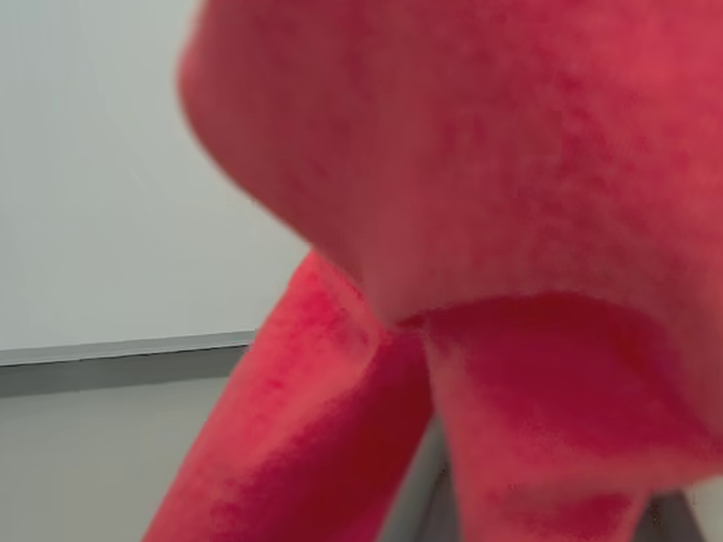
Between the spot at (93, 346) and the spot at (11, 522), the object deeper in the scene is the spot at (93, 346).
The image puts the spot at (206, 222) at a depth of 31.2 in.
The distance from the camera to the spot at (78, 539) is 27.4 in.
